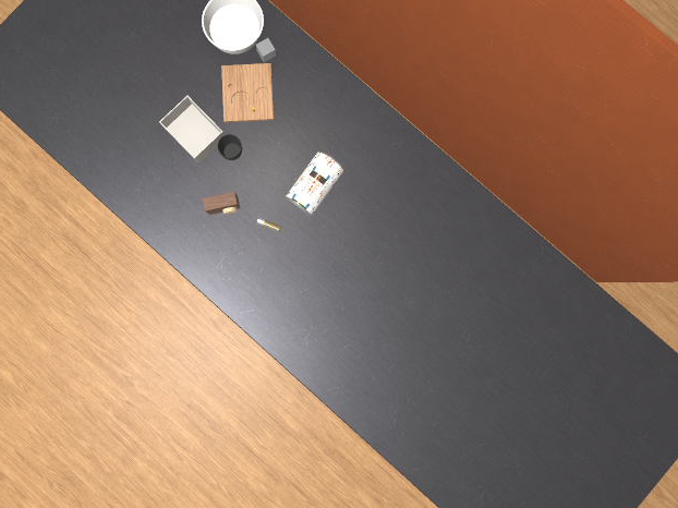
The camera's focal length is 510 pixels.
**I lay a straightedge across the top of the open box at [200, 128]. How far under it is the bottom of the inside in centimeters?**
4 centimetres.

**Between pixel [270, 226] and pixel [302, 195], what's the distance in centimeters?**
10 centimetres.

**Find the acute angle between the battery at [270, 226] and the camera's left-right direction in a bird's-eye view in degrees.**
23°.

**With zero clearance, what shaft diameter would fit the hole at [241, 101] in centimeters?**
4 centimetres.

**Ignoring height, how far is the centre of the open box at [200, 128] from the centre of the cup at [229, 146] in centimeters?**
9 centimetres.

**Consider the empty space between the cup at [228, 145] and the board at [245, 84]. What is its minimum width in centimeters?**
4 centimetres.

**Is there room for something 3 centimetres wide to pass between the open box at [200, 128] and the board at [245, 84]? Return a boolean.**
False

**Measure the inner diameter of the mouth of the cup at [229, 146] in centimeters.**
5 centimetres.

